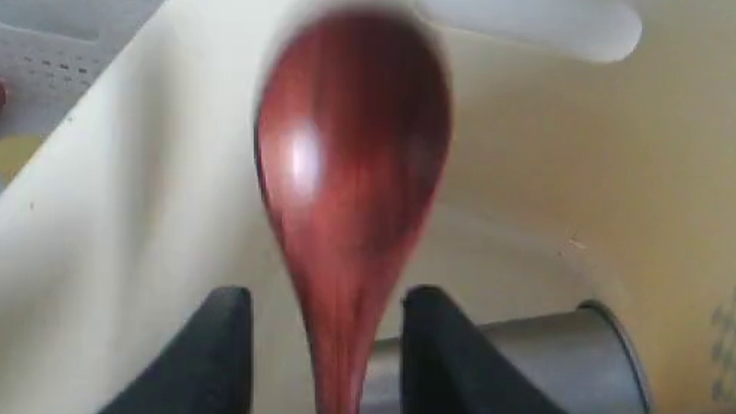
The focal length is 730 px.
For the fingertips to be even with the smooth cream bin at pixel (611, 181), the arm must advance 15.4 cm.
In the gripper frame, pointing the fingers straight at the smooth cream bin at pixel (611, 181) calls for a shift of 10.9 cm to the right and 4.0 cm down.
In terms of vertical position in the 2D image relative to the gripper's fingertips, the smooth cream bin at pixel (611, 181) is further up.
